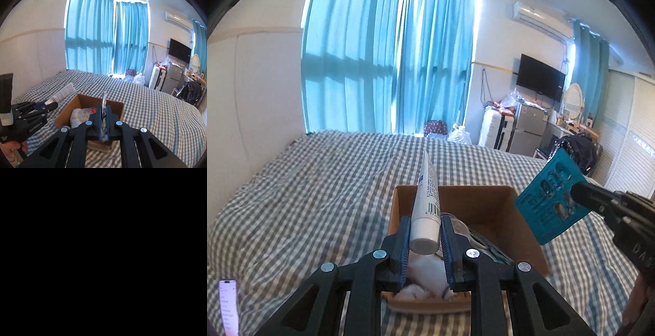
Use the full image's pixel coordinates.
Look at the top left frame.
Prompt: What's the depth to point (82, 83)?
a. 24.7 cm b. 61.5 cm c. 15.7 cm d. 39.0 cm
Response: b. 61.5 cm

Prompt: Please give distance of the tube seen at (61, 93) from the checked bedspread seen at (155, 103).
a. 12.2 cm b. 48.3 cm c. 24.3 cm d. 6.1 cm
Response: b. 48.3 cm

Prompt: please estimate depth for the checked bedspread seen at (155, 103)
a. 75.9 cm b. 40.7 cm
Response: b. 40.7 cm

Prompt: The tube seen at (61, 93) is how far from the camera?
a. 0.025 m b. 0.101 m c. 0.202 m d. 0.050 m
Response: c. 0.202 m

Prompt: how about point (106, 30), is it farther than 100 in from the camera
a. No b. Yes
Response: a. No

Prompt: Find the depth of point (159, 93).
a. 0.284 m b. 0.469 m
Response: b. 0.469 m

